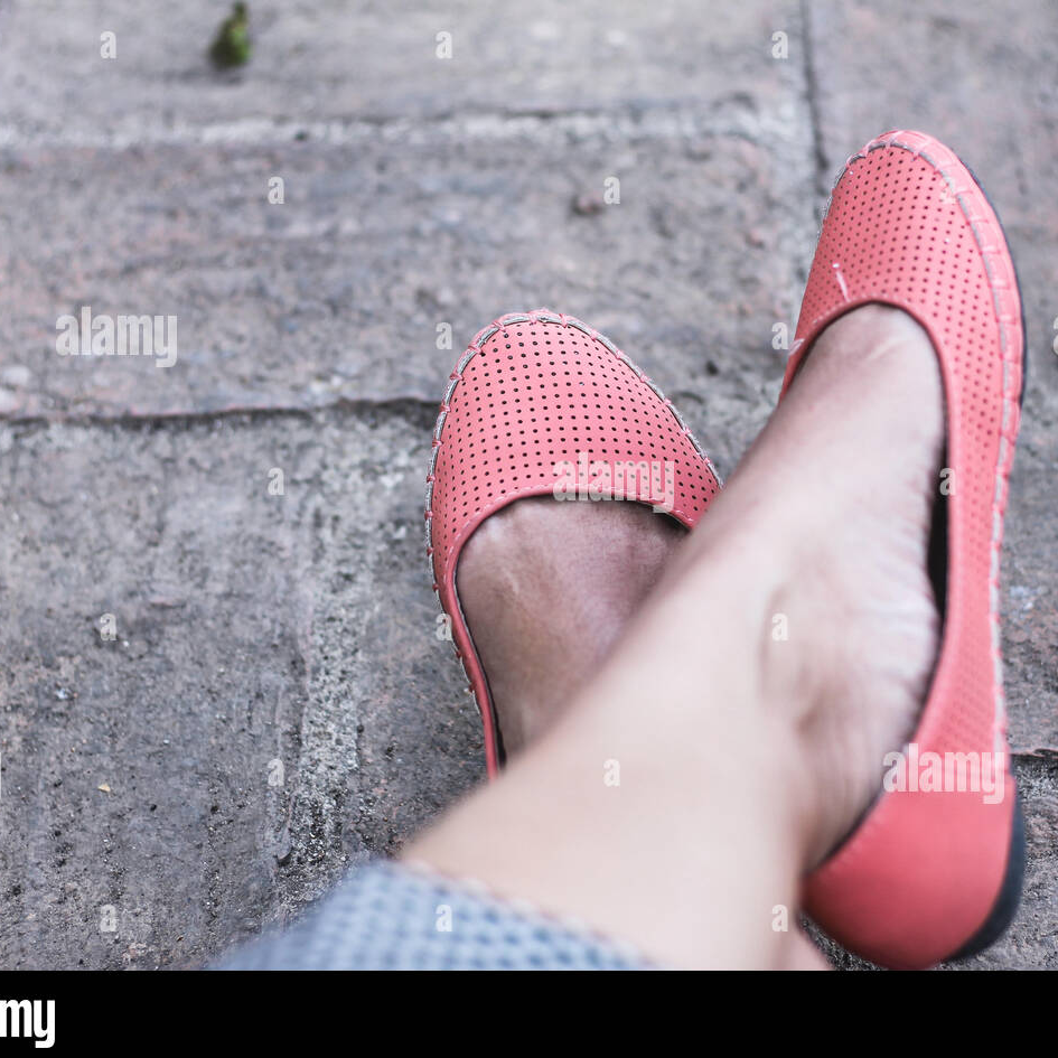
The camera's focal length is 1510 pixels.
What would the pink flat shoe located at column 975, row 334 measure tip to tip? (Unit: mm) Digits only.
224

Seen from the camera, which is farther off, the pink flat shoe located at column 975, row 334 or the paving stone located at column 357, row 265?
paving stone

